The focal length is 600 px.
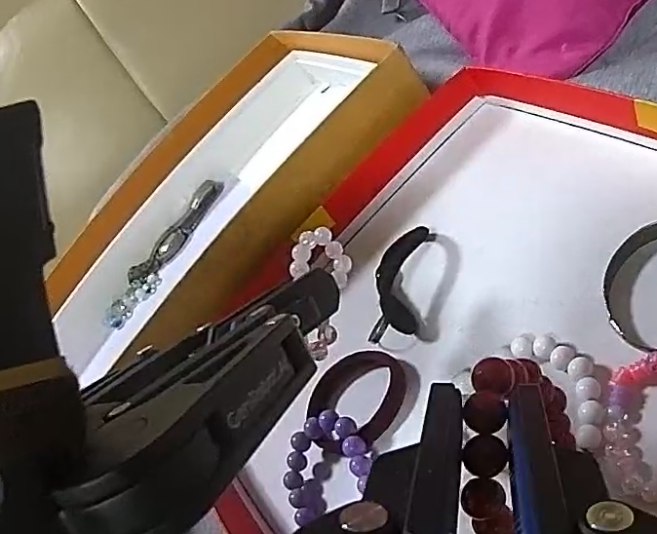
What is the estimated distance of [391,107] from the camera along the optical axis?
0.34m

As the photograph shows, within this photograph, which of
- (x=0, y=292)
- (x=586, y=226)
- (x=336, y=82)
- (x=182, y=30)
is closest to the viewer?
(x=0, y=292)

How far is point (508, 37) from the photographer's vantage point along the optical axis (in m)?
0.34

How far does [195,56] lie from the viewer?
516 mm

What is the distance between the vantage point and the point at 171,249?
0.46m

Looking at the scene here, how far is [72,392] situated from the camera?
119 millimetres

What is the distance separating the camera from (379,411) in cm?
25.3

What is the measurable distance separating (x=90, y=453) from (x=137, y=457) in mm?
15

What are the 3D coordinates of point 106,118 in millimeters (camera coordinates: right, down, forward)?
(-208, -130, 513)

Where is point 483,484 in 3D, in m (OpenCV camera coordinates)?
(0.029, 0.043, 0.110)

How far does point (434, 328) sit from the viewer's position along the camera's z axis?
26.9 cm

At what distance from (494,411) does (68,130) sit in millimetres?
514

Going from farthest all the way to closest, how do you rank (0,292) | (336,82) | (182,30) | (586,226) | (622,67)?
1. (182,30)
2. (336,82)
3. (622,67)
4. (586,226)
5. (0,292)

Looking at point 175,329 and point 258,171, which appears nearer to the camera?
point 175,329

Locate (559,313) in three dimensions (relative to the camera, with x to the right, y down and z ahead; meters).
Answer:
(0.094, 0.020, 0.234)

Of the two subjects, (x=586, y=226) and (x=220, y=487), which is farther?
(x=586, y=226)

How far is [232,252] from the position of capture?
331mm

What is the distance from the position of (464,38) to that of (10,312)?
1.102 ft

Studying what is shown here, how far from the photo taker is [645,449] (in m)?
0.18

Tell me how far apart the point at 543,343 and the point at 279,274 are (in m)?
0.16

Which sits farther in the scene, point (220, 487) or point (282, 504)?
point (282, 504)

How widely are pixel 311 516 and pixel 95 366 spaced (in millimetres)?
272

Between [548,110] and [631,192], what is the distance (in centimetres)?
8.1
